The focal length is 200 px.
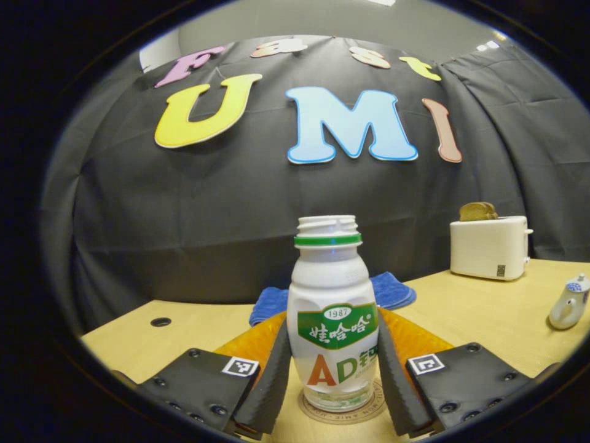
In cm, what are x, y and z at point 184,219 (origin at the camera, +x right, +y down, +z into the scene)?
(-30.1, -0.6, 47.3)

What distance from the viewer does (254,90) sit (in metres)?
0.48

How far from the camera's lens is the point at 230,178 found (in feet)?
1.56

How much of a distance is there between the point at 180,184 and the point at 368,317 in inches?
21.83

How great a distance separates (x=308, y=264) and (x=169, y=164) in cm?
57.7

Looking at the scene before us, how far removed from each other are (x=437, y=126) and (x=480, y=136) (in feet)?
0.99

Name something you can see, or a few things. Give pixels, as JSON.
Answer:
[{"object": "round coaster", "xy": [311, 414]}, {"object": "small white teapot", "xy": [568, 304]}, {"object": "white water bottle", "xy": [332, 344]}]

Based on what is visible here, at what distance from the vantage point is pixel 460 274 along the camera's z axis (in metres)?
0.39

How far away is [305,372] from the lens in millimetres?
93

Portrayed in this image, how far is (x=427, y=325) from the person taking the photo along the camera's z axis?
0.696ft

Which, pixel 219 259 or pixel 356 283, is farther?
pixel 219 259

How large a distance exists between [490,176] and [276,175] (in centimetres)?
84.0

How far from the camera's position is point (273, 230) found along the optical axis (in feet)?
1.55

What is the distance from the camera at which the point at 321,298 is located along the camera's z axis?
92 mm

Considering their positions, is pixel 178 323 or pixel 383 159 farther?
pixel 383 159

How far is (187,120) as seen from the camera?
47.3cm

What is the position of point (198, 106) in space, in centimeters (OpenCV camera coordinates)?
(-33.5, -41.2, 47.5)
